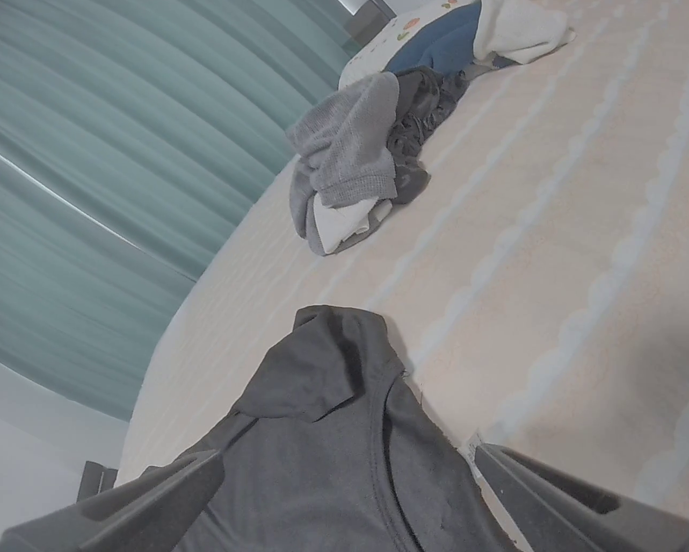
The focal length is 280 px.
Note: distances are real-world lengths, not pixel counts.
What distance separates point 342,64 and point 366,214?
146.4cm

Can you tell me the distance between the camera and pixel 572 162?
17.5cm

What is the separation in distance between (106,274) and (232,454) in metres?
1.740

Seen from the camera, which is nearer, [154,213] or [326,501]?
[326,501]

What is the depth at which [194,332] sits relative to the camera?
0.719m

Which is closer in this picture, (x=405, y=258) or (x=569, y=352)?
(x=569, y=352)

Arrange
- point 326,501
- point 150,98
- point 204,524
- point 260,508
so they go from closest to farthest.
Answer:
point 326,501
point 260,508
point 204,524
point 150,98

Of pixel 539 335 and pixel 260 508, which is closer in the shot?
pixel 539 335

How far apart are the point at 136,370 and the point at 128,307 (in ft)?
1.899

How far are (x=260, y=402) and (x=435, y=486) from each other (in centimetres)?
19.5

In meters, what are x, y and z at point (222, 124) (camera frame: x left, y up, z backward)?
(0.608, 0.778, -1.273)

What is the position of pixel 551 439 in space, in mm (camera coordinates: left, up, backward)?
(-101, -75, -100)

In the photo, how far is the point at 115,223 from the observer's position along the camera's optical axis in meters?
1.284

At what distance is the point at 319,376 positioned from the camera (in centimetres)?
22.7

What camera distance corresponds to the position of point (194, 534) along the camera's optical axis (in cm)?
22.2

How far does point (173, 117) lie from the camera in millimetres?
1175

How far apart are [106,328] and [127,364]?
0.354 meters

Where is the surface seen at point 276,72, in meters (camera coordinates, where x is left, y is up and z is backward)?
(0.333, 1.033, -1.238)

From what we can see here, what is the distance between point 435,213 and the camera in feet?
0.853

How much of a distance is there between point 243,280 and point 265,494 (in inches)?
19.11

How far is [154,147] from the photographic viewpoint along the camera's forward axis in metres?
1.204

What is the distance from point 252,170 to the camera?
142.4 centimetres

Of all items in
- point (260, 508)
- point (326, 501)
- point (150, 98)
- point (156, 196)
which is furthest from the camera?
point (156, 196)
